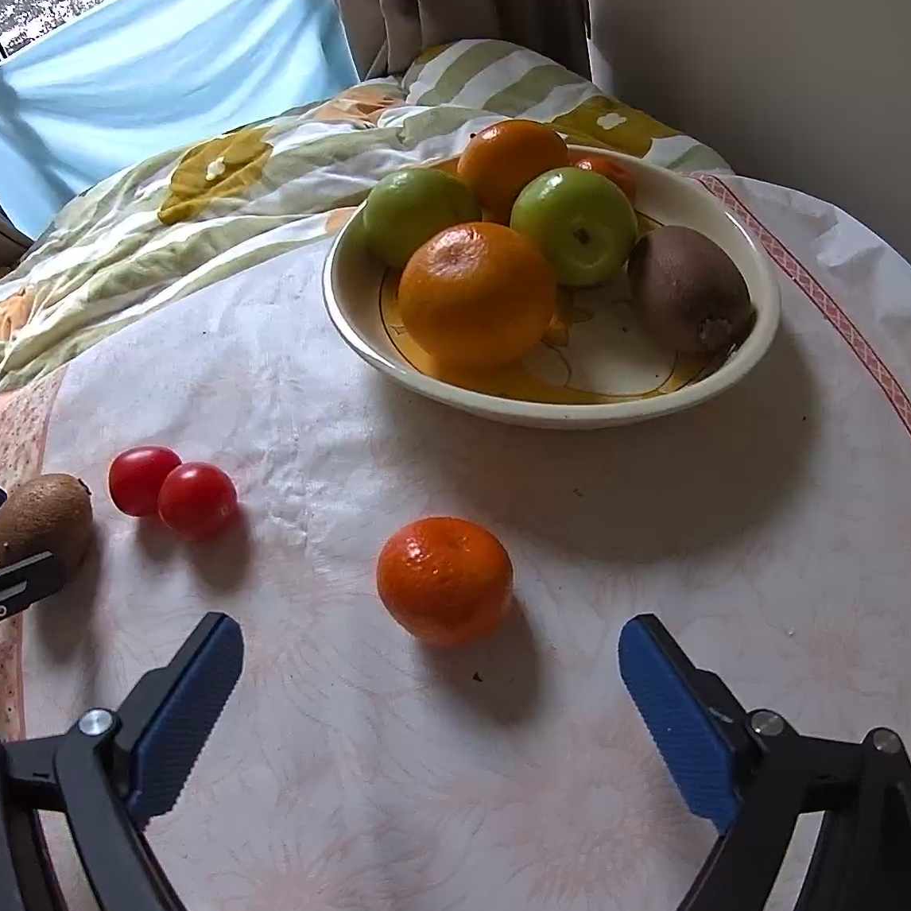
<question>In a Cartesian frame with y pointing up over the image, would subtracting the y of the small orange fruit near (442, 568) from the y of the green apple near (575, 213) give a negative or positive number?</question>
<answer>positive</answer>
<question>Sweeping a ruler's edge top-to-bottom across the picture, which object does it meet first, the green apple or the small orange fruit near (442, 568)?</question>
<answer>the green apple</answer>
